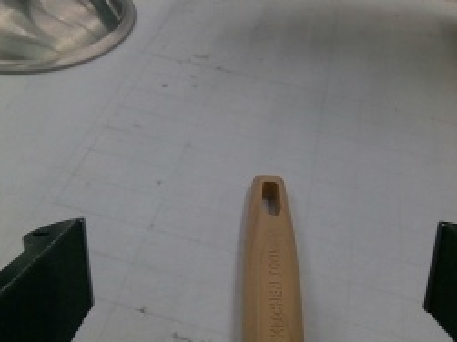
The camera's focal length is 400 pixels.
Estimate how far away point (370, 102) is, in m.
0.261
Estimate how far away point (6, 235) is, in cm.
17.6
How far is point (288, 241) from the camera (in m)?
0.170
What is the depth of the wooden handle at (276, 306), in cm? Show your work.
Physical size: about 2.1 cm
Edges: (244, 306), (301, 306)
Size in pixels = 301 - 244 = 57 px
Distance from the camera = focal length * physical size / size in pixels = 400 * 2.1 / 57 = 14.7 cm
